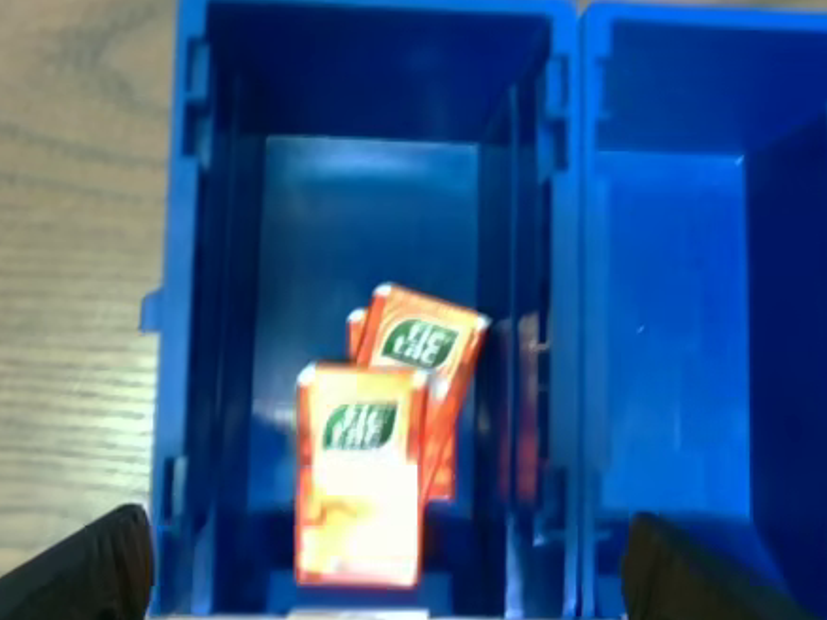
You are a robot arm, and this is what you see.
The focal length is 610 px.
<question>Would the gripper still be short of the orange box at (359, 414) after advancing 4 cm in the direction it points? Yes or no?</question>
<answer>Yes</answer>
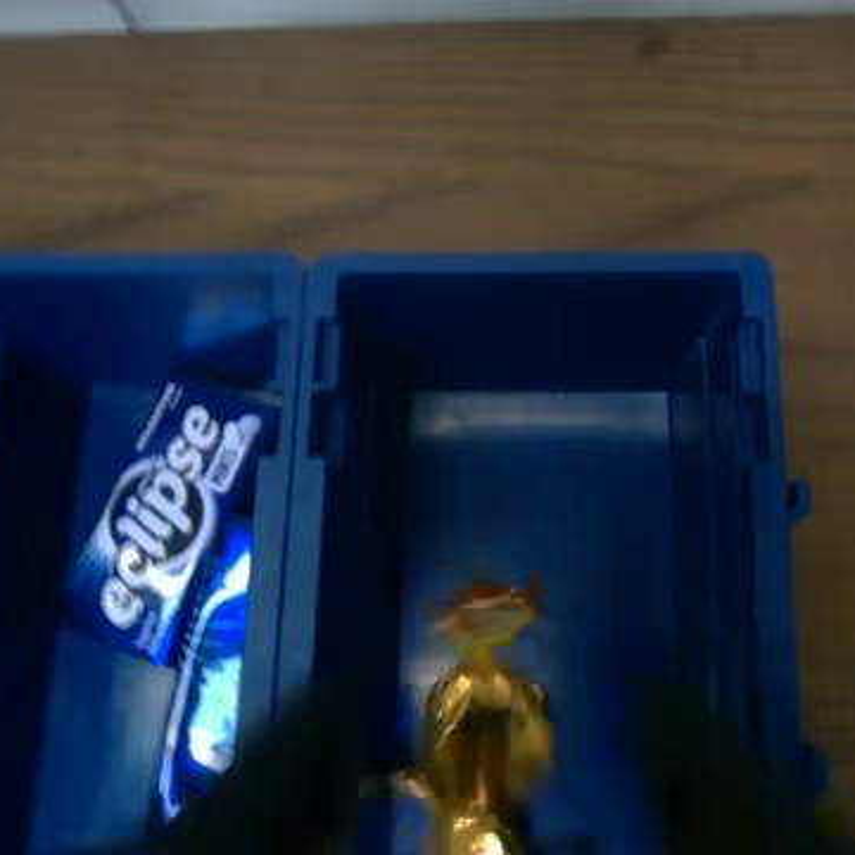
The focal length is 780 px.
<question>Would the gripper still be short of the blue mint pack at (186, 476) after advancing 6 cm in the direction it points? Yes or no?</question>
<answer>Yes</answer>
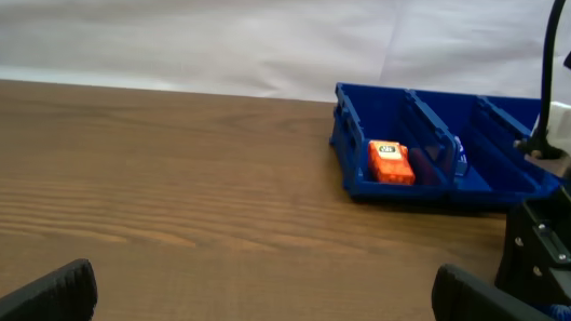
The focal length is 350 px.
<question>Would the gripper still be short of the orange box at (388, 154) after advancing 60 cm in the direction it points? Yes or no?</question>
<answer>No</answer>
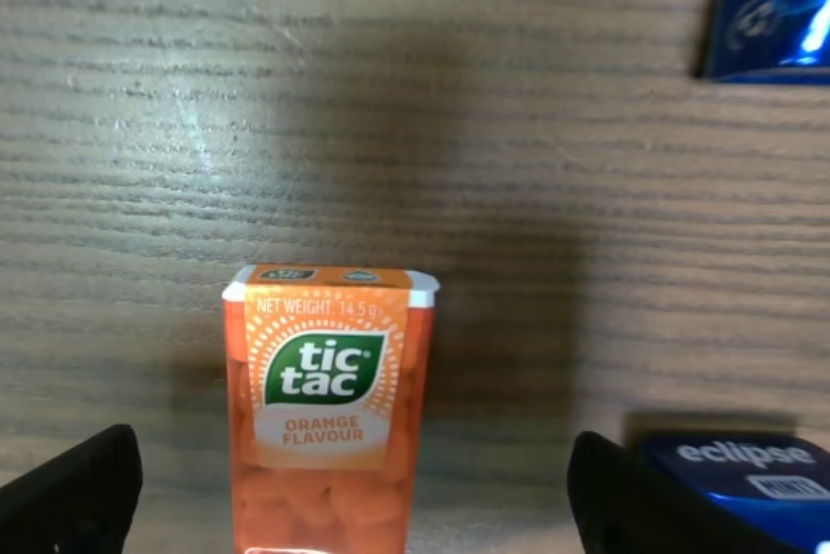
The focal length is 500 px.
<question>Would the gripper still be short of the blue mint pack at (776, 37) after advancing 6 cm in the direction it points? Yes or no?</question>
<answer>No</answer>
